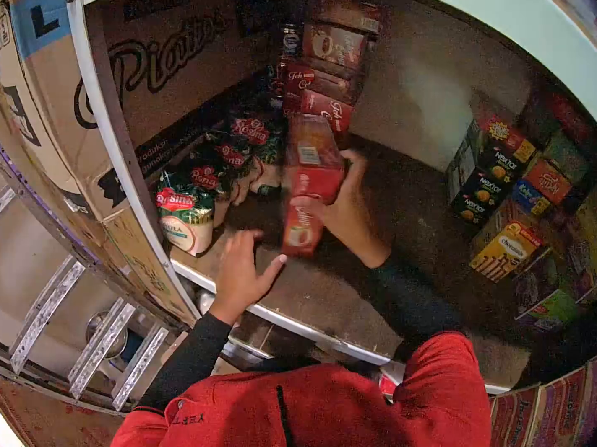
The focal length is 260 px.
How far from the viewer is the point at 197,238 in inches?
15.39

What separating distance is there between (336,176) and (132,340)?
147.8cm

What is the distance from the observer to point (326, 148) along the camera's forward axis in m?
0.338

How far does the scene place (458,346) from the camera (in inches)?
10.33

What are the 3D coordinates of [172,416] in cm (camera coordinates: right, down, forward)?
(-13.8, 23.2, 21.3)

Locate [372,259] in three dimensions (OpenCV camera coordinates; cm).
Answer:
(9.9, 4.8, 33.3)

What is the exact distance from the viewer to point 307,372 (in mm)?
299

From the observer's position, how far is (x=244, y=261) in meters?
0.385

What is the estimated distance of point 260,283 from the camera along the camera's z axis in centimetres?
38.0

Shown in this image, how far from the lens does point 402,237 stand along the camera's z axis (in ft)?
1.616

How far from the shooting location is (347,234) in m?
0.332

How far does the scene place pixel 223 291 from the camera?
0.375m

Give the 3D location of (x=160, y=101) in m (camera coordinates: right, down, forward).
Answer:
(-0.185, -0.170, 0.289)
